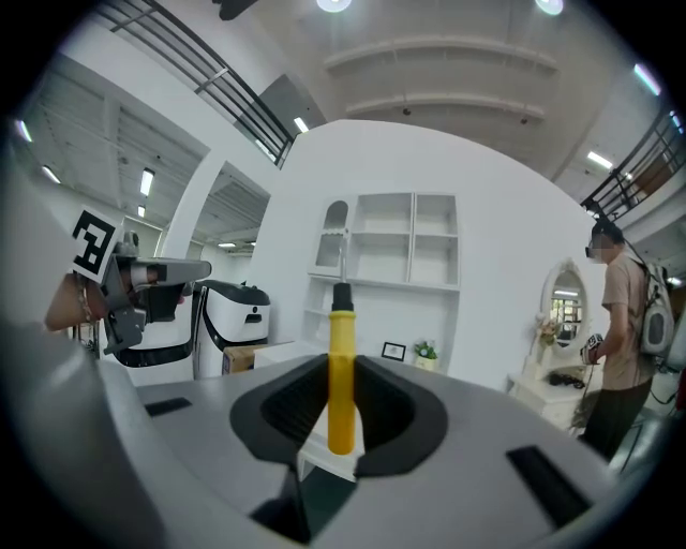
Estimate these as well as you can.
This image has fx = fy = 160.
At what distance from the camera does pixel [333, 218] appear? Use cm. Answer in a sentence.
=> The depth of pixel [333, 218] is 116.0 cm.
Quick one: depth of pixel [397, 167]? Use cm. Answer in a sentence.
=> From the lens, pixel [397, 167] is about 132.1 cm away.
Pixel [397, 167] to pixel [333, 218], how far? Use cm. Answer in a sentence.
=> Between pixel [397, 167] and pixel [333, 218], the distance is 83.9 cm.
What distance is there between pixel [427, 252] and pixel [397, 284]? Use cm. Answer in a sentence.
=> The estimated distance from pixel [397, 284] to pixel [427, 252] is 39.8 cm.
